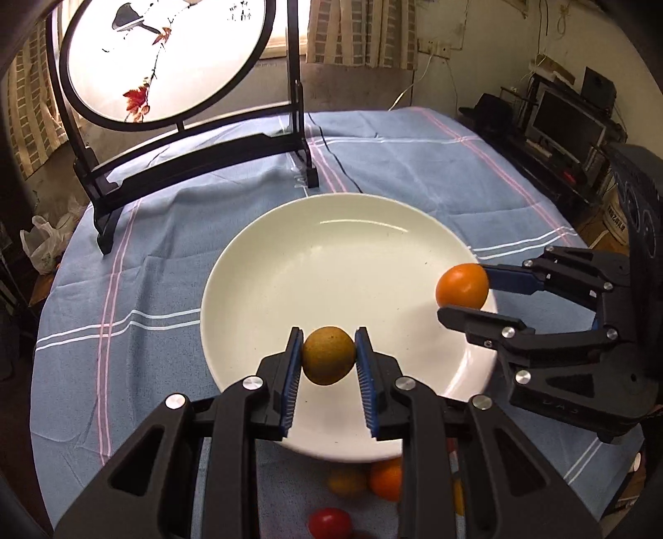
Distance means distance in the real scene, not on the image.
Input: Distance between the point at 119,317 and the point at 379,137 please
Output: The distance from the point at 119,317 to the point at 379,137 is 0.531 meters.
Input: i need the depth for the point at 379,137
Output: The point at 379,137 appears at a camera distance of 0.461 meters.
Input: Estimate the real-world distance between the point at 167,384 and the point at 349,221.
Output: The real-world distance between the point at 167,384 and the point at 349,221 is approximately 0.248 meters.
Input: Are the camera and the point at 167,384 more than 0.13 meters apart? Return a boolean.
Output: true
